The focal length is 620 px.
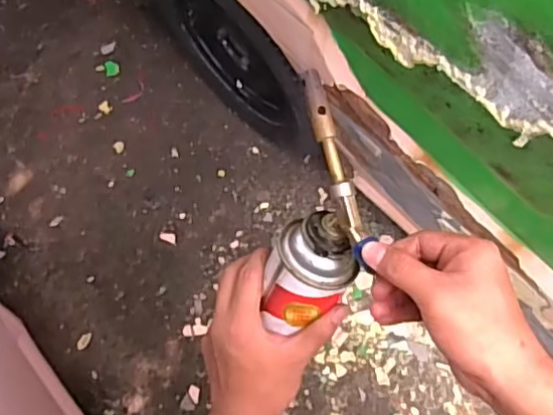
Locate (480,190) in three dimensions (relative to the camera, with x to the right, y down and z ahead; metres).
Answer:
(0.419, -0.038, 1.268)

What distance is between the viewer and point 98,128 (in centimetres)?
148.9

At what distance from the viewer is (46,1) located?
1598 mm

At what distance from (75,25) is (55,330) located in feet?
2.466

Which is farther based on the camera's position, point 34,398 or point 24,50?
point 24,50

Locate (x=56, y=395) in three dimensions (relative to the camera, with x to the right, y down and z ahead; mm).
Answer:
(-354, 299, 1054)

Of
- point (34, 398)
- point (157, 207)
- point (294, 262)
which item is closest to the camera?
point (294, 262)

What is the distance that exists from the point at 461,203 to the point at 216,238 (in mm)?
703

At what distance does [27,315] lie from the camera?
4.578ft

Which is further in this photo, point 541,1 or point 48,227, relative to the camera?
point 48,227

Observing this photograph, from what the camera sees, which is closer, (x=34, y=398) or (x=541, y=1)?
(x=541, y=1)

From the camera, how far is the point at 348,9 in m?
0.683

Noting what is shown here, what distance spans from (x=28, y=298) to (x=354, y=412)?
0.742 metres

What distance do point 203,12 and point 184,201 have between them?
43.3cm

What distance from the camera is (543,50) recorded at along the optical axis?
49.6 centimetres

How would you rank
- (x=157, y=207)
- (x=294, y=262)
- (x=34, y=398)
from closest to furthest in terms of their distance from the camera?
(x=294, y=262) < (x=34, y=398) < (x=157, y=207)

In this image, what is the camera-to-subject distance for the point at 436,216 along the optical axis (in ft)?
3.027

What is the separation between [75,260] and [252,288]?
102.6cm

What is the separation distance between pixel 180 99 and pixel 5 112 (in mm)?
422

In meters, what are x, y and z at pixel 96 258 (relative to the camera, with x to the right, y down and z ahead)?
(-0.401, 0.109, 1.417)

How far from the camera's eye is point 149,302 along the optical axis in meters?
1.378

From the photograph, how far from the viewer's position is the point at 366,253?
1.366 ft

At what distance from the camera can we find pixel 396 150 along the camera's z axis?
855 mm
